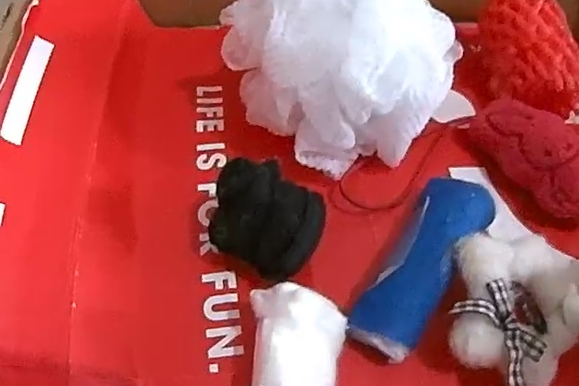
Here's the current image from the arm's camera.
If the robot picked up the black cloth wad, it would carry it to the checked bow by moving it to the right in the frame.
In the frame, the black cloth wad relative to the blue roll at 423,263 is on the left.
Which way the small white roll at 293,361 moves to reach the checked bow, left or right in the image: right.
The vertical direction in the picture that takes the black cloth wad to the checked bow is down.
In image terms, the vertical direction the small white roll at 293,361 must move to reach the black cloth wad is up.
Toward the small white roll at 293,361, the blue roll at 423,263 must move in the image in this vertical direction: down.
